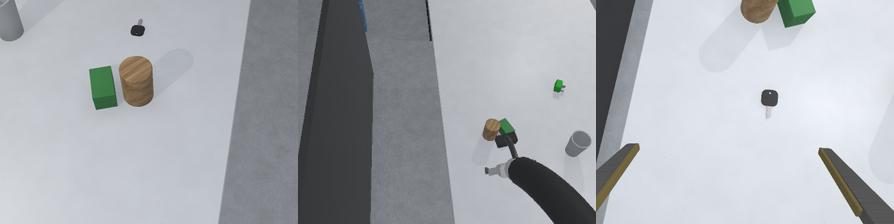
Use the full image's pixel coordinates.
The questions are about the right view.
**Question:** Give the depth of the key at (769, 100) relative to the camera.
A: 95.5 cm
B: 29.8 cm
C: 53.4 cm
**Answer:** B

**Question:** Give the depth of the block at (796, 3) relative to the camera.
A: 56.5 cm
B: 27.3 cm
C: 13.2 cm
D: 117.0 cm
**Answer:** B

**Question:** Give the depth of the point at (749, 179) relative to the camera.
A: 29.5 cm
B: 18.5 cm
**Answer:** A

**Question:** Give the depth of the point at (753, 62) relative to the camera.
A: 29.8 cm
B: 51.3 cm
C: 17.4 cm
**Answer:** A

